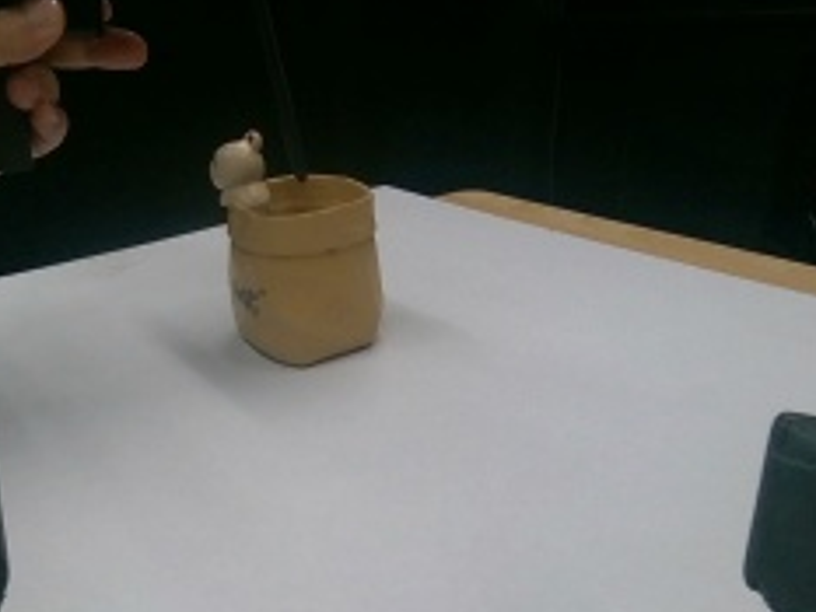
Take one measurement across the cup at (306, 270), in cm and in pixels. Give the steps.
Physical size ≈ 7.0 cm
Edge pixels: (233, 277), (376, 264)
Apparent size = sqrt((376 - 233)^2 + (277 - 264)^2) = 144 px
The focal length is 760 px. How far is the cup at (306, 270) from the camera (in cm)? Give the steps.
Depth = focal length * physical size / apparent size = 760 * 7.0 / 144 = 36.9 cm
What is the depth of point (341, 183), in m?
0.389
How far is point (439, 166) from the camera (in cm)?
138.0
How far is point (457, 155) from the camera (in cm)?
138.9
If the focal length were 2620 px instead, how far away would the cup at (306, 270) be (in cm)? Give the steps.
Depth = focal length * physical size / apparent size = 2620 * 7.0 / 144 = 127.4 cm
